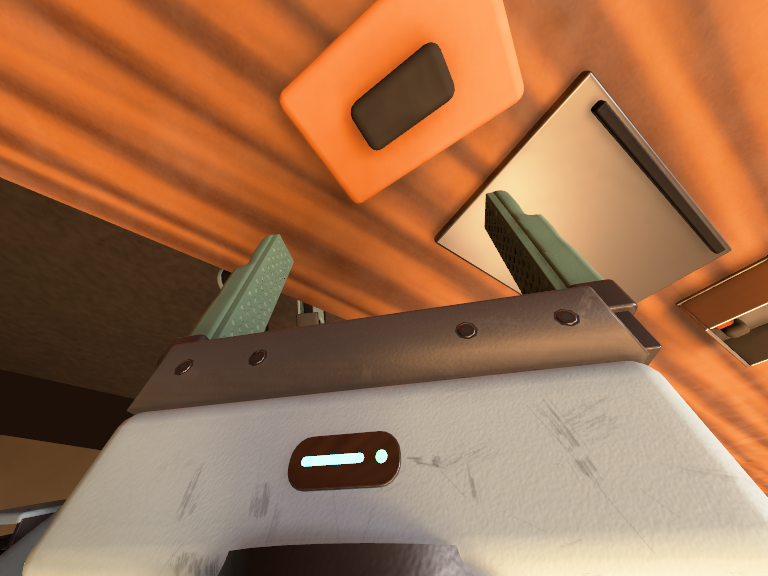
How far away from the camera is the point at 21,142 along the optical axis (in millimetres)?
216

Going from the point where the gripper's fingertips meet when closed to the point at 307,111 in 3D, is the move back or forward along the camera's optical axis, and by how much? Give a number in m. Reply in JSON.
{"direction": "forward", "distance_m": 0.027}

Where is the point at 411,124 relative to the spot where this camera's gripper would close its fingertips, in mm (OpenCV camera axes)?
(18, -68, 16)

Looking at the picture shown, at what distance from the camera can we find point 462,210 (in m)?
0.246

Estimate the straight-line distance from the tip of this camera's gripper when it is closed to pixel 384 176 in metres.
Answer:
0.076

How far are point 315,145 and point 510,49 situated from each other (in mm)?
132

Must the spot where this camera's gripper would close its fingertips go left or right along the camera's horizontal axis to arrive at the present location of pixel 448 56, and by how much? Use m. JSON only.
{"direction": "right", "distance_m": 0.039}

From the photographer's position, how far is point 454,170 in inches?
9.08

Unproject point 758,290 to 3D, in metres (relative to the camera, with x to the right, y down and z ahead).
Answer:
(0.393, 0.003, 0.284)

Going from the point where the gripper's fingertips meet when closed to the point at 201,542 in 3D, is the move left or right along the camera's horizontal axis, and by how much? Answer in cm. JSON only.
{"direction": "left", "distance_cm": 2.6}

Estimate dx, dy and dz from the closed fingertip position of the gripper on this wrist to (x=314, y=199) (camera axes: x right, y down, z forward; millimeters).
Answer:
(-62, -49, 98)

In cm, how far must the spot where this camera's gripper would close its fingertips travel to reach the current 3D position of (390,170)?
7.7

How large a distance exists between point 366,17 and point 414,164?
3.28 inches

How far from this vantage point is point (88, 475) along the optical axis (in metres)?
0.052

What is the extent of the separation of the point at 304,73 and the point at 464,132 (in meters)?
0.109

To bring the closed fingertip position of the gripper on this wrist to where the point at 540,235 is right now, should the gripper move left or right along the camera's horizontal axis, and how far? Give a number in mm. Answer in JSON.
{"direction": "right", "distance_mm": 59}

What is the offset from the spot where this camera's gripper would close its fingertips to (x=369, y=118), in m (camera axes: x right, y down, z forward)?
(-0.007, -0.070, 0.013)

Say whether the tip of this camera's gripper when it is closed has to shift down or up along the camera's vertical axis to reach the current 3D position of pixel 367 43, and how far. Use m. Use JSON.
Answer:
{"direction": "up", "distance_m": 0.108}

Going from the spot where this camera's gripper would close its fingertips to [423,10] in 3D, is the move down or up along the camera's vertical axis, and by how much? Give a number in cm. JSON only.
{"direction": "up", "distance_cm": 11.8}

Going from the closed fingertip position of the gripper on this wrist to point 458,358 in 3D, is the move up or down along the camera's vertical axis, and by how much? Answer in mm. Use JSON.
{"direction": "down", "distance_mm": 46}
